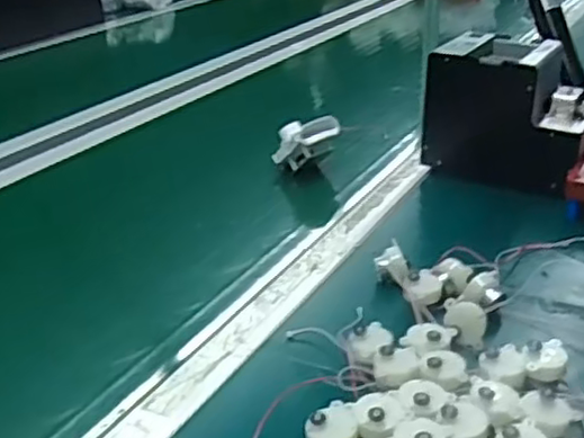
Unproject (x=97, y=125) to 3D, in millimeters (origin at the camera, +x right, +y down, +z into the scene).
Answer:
(-294, -141, 1155)

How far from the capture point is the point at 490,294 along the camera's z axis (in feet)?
2.031

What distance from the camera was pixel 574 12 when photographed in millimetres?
1548

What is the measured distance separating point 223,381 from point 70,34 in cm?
129.5

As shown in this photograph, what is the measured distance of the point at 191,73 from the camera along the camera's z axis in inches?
51.72

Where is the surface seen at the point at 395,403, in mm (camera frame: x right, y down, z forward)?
(67, 119, 485)

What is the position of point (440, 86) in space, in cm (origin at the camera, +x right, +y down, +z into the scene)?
(16.8, -15.0, 84.8)

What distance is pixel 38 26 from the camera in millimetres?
1605

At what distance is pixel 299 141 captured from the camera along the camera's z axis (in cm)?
86.9

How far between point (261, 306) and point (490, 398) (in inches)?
8.79

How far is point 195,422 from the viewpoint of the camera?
522 mm

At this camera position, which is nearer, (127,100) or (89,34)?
(127,100)

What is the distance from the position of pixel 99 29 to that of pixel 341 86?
4.422 ft

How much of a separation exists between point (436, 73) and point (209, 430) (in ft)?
1.630

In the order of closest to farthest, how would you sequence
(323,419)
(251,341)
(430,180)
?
1. (323,419)
2. (251,341)
3. (430,180)

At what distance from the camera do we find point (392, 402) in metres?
0.486

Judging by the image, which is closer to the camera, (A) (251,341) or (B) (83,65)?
(A) (251,341)

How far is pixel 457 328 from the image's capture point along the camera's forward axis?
0.571 metres

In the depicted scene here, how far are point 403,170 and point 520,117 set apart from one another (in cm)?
15.5

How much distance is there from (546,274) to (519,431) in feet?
0.784

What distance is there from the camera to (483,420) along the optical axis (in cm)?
47.3

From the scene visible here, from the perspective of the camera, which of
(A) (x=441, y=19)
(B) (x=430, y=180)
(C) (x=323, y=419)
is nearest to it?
(C) (x=323, y=419)

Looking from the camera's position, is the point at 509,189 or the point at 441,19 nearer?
the point at 509,189
